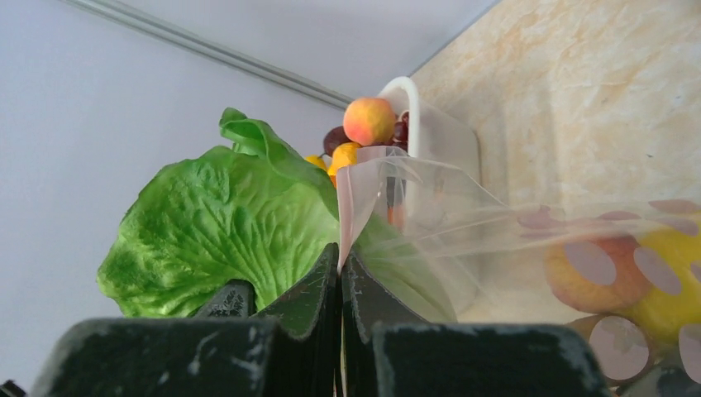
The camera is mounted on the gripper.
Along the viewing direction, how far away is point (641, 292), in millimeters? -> Around 259 millimeters.
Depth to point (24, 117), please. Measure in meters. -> It's roughly 0.636 meters from the lens.
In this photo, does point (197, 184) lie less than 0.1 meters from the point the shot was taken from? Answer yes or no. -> No
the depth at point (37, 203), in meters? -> It's about 0.618 meters away.
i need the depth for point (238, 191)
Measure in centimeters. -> About 16.3 centimeters from the camera.
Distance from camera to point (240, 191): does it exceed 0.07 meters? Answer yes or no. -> Yes
